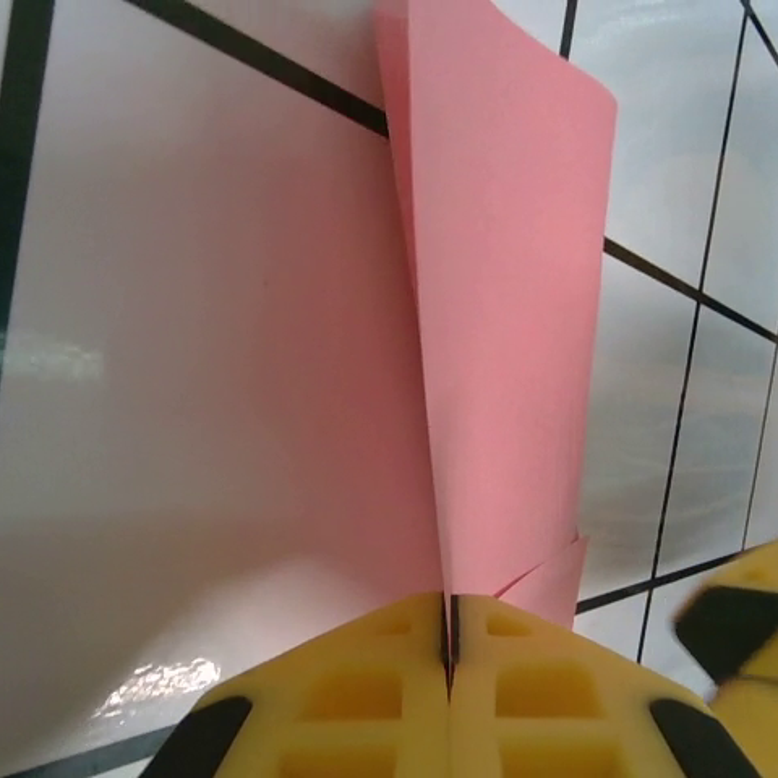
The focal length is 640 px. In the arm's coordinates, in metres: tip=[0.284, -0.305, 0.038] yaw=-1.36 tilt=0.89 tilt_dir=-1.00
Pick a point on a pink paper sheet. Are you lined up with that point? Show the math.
Pink paper sheet: at (500, 125)
Where the gripper would land, going straight down: (326, 568)
Gap right in the image ~ 0.042 m
Gap up in the image ~ 0.079 m
Image right, in the arm's axes = (cos(yaw), sin(yaw)) = (cos(-1.36), sin(-1.36)) = (0.209, -0.978)
Image up, in the arm's axes = (-sin(yaw), cos(yaw)) = (0.978, 0.209)
Move = gap right * image right + gap up * image up = 0.042 * (0.209, -0.978) + 0.079 * (0.978, 0.209) = (0.086, -0.025) m
New position = tip + move = (0.284, -0.305) + (0.086, -0.025) = (0.370, -0.330) m
Length of the move = sqrt(0.086**2 + (-0.025)**2) = 0.090 m
Lined up (within 0.02 m)? 0.090 >= 0.02, so no
